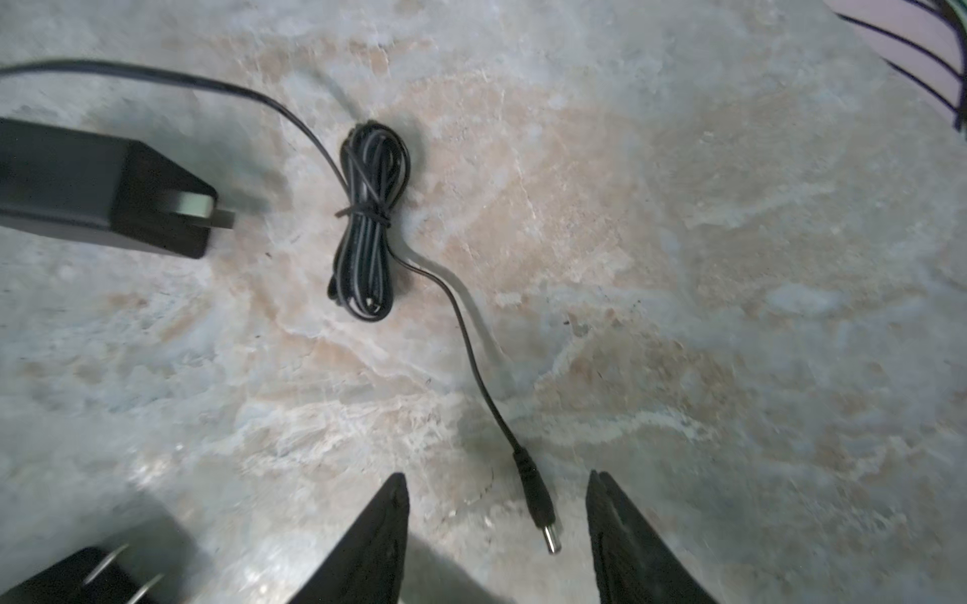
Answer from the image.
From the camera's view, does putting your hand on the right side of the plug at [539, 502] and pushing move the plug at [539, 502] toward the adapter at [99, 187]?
Yes
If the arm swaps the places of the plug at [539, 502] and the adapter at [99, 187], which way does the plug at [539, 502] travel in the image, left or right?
Left
